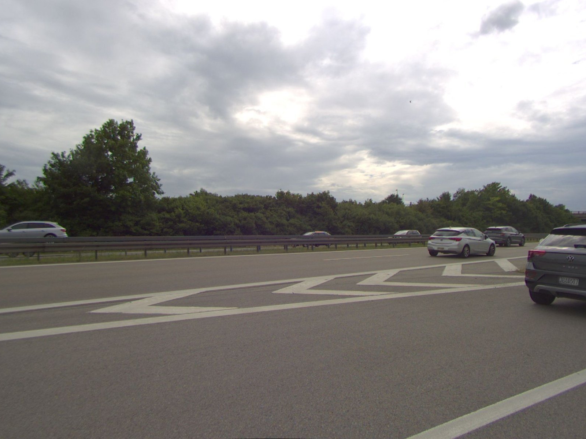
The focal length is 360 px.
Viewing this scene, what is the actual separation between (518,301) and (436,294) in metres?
1.50

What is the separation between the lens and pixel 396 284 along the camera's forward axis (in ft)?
28.9

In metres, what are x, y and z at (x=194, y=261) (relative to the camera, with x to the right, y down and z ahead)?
(-3.68, 1.49, 13.21)

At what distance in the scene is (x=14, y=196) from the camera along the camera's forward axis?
2956 cm

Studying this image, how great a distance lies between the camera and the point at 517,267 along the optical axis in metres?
6.37

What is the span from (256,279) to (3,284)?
570cm

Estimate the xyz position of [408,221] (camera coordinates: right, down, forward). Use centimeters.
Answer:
(1938, 26, 6192)

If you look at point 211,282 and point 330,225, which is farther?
point 330,225

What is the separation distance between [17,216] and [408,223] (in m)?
53.5

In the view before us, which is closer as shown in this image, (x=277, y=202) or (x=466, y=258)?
(x=466, y=258)

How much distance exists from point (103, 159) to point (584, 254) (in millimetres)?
33845

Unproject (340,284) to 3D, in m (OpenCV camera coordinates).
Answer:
(1.09, 1.47, 8.51)

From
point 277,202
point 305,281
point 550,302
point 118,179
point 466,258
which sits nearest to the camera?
point 550,302

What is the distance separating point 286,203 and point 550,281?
43732 millimetres

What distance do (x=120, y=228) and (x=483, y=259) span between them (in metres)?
29.1

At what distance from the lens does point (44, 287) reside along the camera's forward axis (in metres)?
7.42

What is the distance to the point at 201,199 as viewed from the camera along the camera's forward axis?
132 feet

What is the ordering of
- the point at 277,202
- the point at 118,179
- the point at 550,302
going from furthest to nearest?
the point at 277,202, the point at 118,179, the point at 550,302

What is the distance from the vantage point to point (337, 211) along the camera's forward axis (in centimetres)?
5230

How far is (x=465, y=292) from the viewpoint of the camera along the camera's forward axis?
8120mm

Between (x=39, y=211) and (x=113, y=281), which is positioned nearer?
(x=113, y=281)

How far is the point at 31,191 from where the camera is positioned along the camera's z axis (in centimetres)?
3029

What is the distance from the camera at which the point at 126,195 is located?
1447 inches
